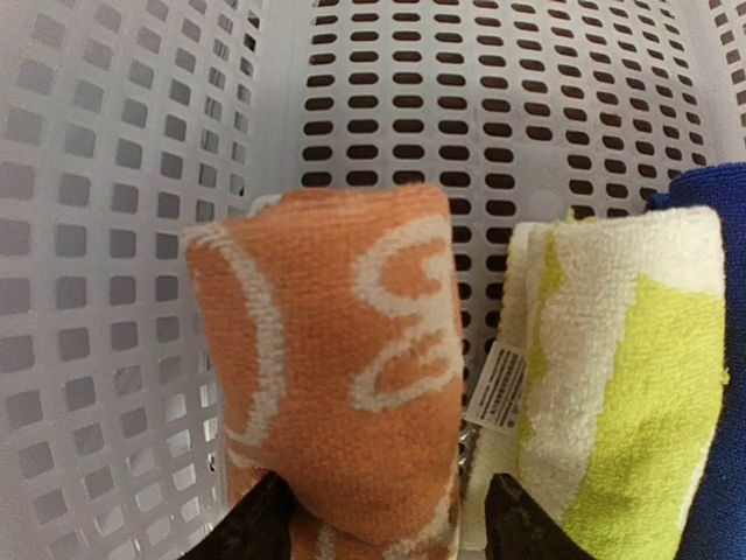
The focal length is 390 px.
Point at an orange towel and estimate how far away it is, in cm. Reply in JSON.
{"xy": [328, 298], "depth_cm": 6.9}
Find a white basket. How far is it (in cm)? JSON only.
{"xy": [154, 113], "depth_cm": 8.4}
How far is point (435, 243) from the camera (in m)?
0.073
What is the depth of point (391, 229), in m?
0.069
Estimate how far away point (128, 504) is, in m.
0.079
